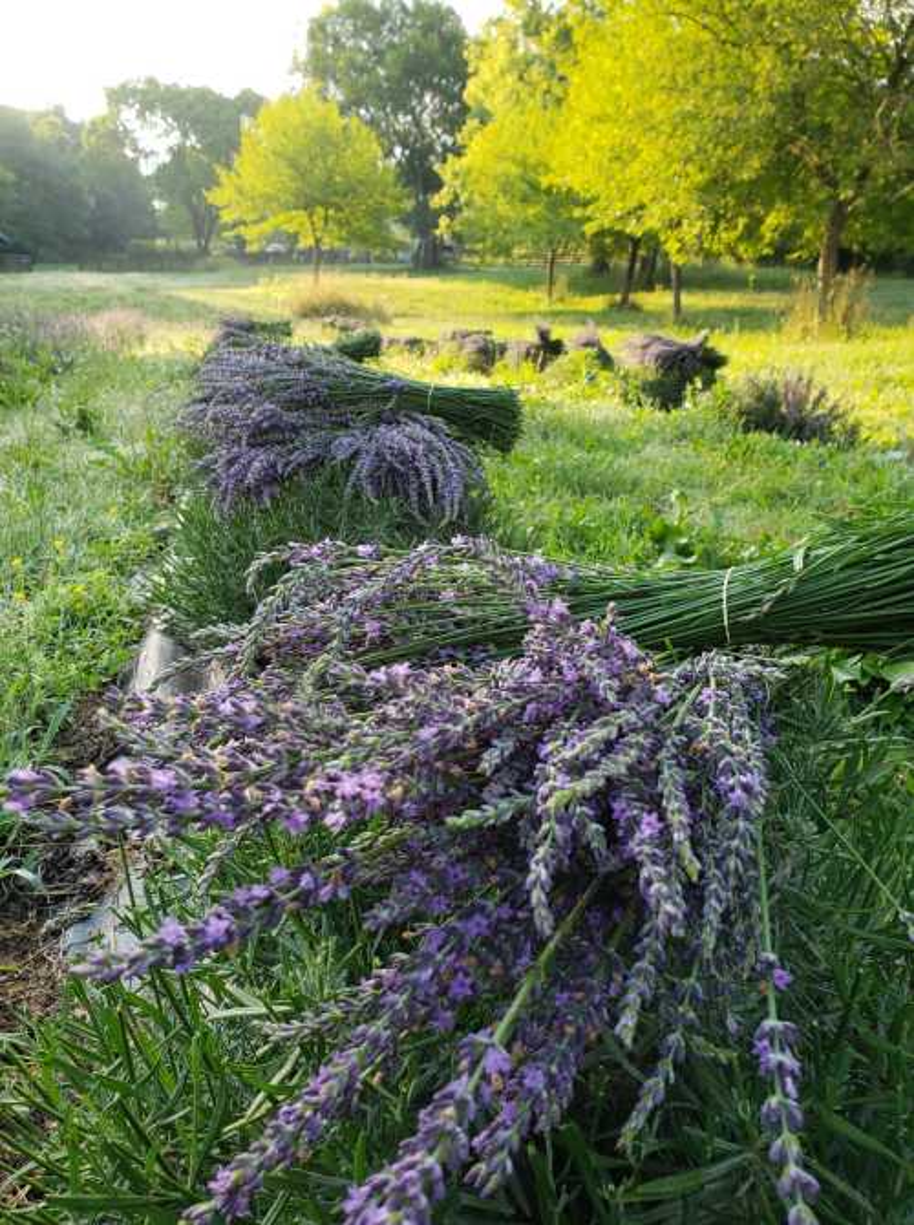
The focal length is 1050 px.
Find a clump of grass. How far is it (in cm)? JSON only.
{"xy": [792, 408], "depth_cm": 479.5}
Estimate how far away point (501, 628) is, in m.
1.717
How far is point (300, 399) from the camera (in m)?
2.618
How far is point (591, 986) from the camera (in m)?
1.318
